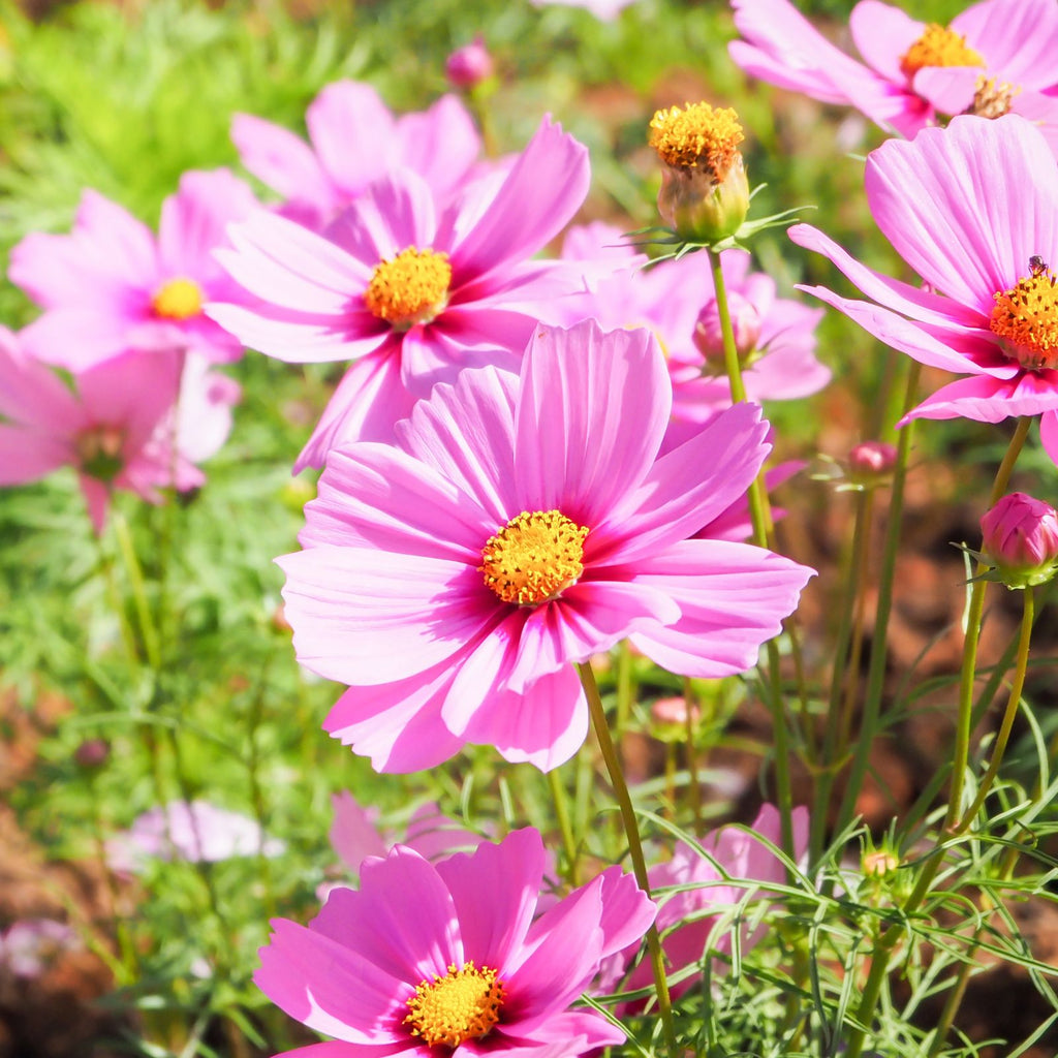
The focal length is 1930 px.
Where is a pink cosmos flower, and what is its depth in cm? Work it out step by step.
Pixel: (527, 554)
Edges: (303, 663), (764, 443)
Size in pixels = sqrt((764 - 303)^2 + (663 - 443)^2) = 511 px
Actual size: about 6.9 cm
Distance = focal length * actual size / size in pixels = 1930 * 6.9 / 511 = 26.1 cm
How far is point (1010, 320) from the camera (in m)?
0.265
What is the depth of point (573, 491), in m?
0.273
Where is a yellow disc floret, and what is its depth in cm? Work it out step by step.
Pixel: (533, 557)
Edges: (486, 583), (585, 528)
Size in pixels = sqrt((585 - 486)^2 + (583 - 528)^2) = 113 px
Actual size: about 1.5 cm
Distance = focal length * actual size / size in pixels = 1930 * 1.5 / 113 = 25.6 cm
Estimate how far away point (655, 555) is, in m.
0.262
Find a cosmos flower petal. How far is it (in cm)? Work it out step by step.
Pixel: (327, 984)
Edges: (265, 946), (397, 1030)
Size in pixels = sqrt((397 - 265)^2 + (1030 - 946)^2) = 156 px
Actual size: about 2.1 cm
Distance = focal length * actual size / size in pixels = 1930 * 2.1 / 156 = 26.0 cm
